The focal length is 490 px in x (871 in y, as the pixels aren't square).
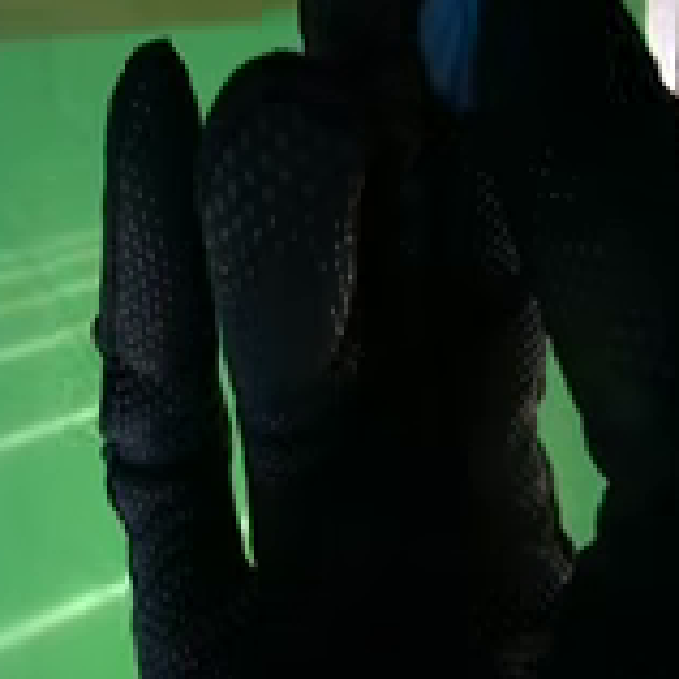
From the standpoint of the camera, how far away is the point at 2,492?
2.167 ft

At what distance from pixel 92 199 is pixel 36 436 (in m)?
0.201

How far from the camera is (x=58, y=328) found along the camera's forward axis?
0.675 meters

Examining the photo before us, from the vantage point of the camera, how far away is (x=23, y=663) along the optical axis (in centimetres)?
69.7

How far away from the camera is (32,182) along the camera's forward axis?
2.105ft

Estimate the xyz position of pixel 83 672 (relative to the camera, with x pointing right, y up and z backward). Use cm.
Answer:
(-38.9, -28.5, -74.3)

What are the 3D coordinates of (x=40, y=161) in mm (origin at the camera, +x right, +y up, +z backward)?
(-404, 136, -644)

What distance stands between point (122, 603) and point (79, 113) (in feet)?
1.376

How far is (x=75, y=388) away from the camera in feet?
2.279

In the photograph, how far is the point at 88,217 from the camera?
679 mm

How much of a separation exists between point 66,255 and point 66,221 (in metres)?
0.027

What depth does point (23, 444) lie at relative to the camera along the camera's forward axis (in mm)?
668

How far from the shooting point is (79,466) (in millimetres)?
708

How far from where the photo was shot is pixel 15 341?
650 millimetres

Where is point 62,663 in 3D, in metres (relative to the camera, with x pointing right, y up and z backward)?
(-0.413, -0.271, -0.725)

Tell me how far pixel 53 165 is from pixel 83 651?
409 millimetres
